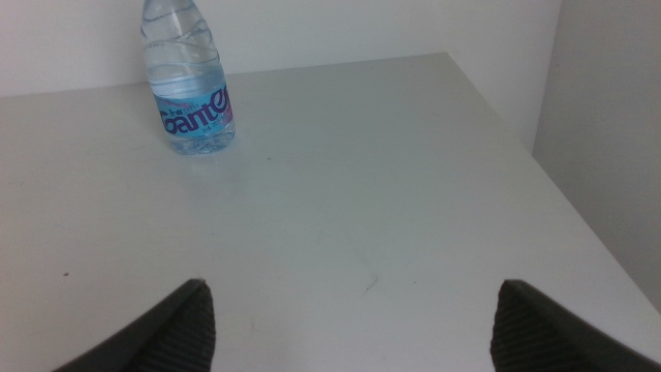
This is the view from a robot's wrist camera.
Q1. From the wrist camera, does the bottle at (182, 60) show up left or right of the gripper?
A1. left

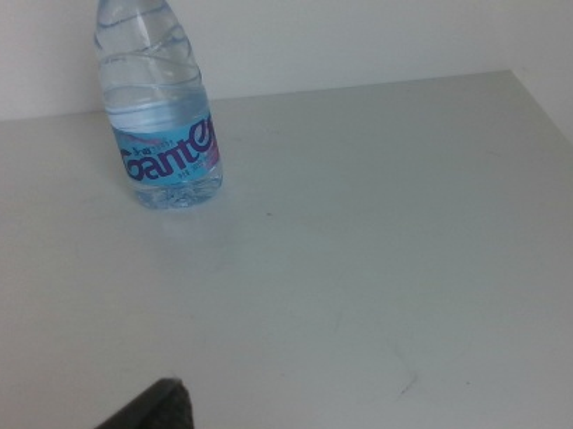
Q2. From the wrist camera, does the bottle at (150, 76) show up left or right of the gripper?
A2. left

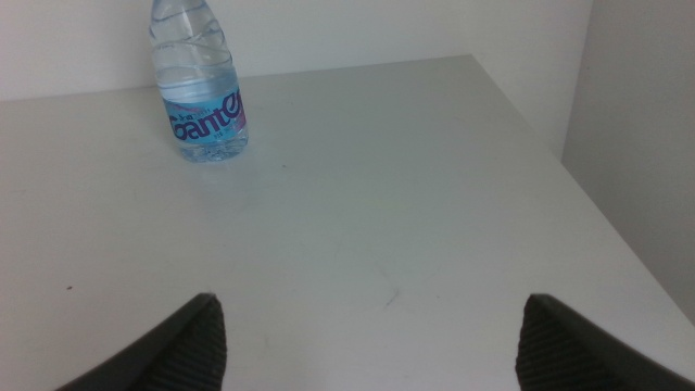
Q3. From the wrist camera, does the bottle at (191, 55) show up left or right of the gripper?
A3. left

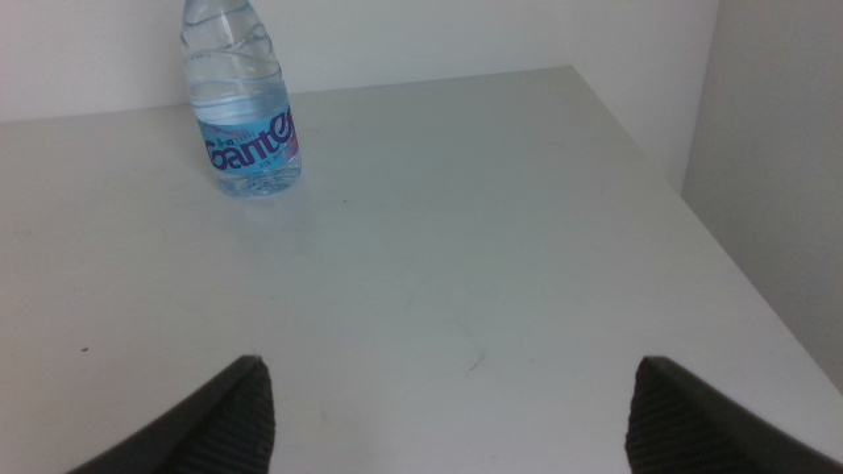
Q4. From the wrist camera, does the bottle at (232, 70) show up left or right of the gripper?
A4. left

